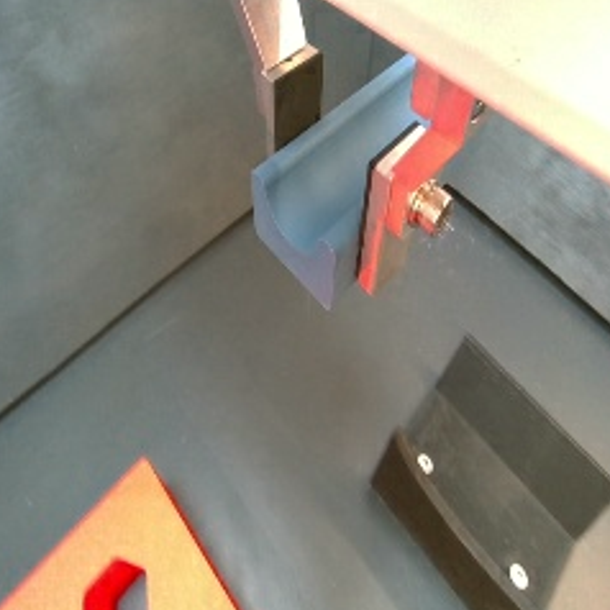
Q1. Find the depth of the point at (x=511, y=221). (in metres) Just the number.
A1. 0.377

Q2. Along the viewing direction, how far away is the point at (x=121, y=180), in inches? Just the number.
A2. 12.7

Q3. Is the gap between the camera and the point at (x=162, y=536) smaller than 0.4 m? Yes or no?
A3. Yes

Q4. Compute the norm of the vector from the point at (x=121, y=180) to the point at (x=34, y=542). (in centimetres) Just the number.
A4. 20.3

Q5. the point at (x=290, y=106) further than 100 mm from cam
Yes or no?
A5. Yes

